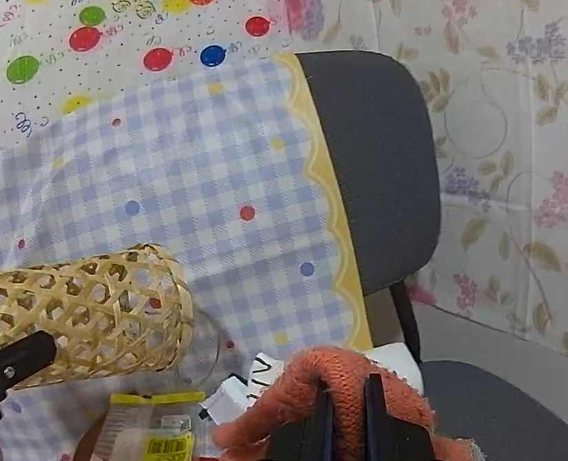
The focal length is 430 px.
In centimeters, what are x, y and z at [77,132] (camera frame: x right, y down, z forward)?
(-22.4, -11.0, 41.2)

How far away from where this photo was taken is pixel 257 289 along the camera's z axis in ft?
1.43

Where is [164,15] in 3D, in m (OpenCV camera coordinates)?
(-0.206, -0.357, 0.620)

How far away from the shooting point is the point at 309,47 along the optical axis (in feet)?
2.34

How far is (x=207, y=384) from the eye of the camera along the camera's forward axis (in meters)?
0.44

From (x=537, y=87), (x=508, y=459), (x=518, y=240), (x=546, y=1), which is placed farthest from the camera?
(x=518, y=240)

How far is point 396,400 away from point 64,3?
0.70 meters

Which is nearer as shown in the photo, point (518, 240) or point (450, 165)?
point (518, 240)

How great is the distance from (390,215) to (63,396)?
1.346ft

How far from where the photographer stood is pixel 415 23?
50.5 cm

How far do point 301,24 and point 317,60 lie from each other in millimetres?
323

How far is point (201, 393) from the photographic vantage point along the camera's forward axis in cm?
42.1

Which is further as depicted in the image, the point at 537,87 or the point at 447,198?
the point at 447,198

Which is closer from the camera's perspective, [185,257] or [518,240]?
[185,257]

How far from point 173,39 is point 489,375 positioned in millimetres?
662

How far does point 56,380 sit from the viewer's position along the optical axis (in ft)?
0.67

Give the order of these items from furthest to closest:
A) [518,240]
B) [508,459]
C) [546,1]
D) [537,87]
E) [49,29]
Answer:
1. [49,29]
2. [518,240]
3. [537,87]
4. [546,1]
5. [508,459]

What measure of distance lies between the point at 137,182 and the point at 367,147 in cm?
23.8

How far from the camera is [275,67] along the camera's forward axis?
44.4 cm

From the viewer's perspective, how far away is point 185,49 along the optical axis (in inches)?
25.65

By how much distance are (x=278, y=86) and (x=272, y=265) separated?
0.19m

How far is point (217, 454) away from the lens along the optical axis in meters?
0.35

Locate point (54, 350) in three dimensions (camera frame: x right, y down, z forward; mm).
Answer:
(-125, 58, 196)
